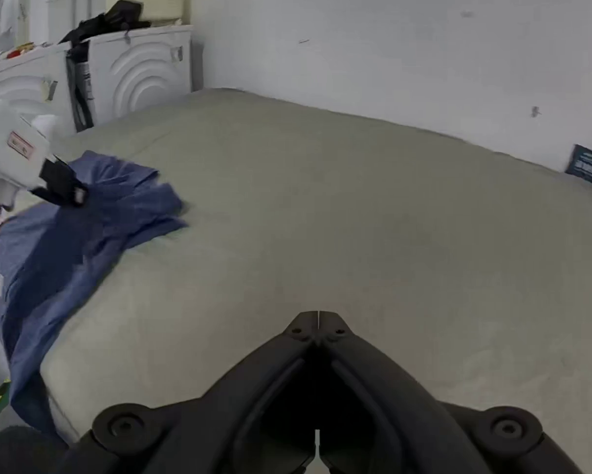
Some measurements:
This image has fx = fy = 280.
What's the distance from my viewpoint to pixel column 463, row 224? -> About 44.4 centimeters
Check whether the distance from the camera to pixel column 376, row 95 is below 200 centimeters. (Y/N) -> Y
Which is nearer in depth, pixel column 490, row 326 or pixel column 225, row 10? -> Pixel column 490, row 326
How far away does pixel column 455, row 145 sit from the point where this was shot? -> About 78.4 centimeters
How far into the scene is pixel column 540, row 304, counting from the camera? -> About 29.4 centimeters
